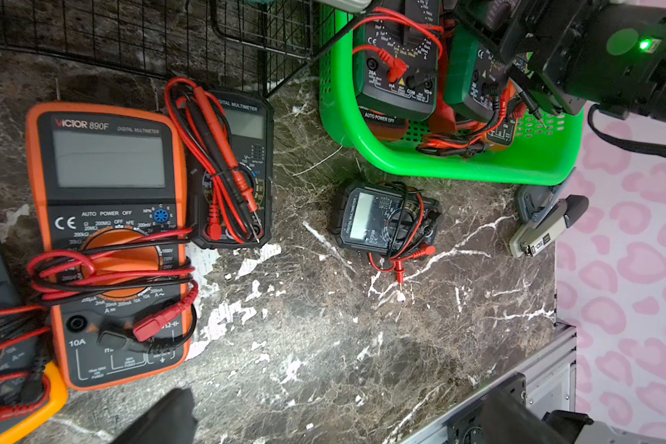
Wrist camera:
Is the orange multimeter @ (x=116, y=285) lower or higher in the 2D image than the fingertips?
Higher
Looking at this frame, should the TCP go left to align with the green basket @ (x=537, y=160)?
No
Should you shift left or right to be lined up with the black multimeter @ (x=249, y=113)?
Left
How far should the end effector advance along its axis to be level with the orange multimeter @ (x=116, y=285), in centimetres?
About 9.3 cm
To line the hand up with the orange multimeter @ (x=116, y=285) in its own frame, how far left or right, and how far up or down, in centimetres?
Left: 13.7 cm; down: 2.5 cm
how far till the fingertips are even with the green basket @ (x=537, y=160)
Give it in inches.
About 13.8 in
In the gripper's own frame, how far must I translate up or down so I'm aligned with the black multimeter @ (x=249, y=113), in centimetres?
Up: 5.7 cm
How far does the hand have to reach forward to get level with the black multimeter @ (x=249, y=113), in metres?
About 0.200 m
